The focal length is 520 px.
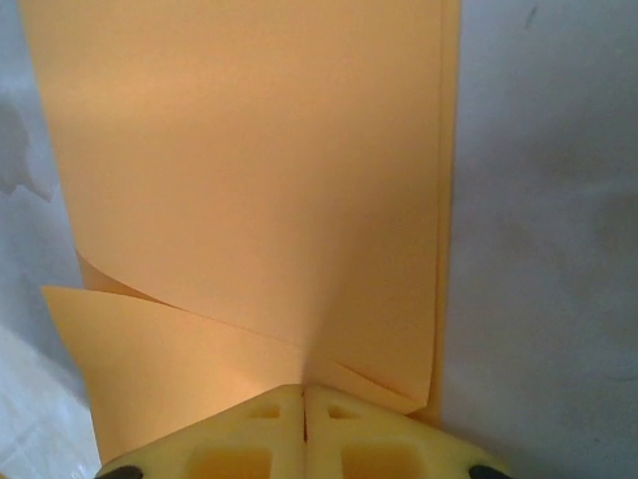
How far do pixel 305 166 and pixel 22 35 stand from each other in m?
0.085

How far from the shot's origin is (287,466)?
0.065m

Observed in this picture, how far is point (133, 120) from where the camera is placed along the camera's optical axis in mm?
97

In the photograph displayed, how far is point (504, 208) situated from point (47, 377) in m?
0.178

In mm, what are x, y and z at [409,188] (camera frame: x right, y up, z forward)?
(12, 7, 67)

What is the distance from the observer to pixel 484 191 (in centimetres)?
6.1

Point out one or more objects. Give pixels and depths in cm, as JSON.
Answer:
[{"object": "paper", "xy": [248, 120], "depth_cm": 7.9}]

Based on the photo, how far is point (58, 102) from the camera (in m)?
0.113

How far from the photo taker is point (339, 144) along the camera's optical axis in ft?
0.230

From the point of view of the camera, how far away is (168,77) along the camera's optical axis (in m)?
0.086

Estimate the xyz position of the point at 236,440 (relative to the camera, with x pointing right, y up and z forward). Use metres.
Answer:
(-0.011, -0.028, 0.072)

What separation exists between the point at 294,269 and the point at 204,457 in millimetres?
31

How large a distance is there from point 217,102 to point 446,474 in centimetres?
6.2

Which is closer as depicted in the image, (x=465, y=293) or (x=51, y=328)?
(x=465, y=293)

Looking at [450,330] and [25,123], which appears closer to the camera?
[450,330]

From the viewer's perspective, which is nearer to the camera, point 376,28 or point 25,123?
point 376,28

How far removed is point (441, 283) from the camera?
69mm

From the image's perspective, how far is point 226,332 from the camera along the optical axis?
10.1cm
